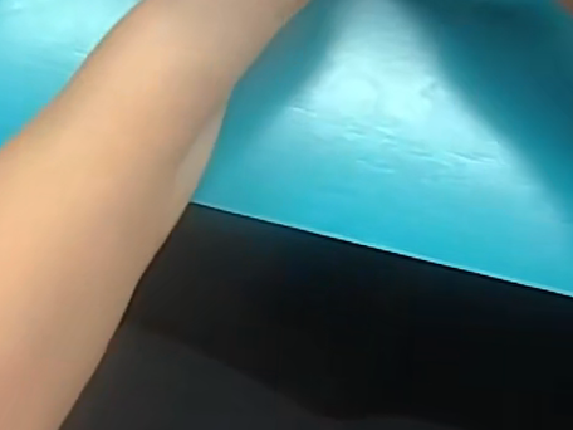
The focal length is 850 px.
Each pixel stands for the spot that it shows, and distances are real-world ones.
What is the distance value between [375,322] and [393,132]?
264 millimetres

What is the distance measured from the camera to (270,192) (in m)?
0.326

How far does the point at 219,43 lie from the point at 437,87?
9.9cm

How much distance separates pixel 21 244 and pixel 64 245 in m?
0.013

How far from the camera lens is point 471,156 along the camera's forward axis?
1.086 feet

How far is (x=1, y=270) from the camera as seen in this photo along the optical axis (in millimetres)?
274

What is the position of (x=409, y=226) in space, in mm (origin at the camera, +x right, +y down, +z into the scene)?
(48, 5, 329)

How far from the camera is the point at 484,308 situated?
56.1 centimetres

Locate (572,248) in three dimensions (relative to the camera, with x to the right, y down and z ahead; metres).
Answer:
(0.109, 0.013, 0.323)

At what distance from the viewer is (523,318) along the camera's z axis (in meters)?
0.550

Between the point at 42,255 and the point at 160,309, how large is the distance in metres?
0.282

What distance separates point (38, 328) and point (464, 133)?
0.570 ft

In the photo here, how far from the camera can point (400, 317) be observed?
57.3 centimetres

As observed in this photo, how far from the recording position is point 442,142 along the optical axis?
33.2 centimetres

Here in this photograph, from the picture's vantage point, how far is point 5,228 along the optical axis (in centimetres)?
27.5

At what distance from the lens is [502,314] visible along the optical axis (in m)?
0.556

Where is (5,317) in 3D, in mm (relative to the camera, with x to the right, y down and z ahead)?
(-89, 33, 273)
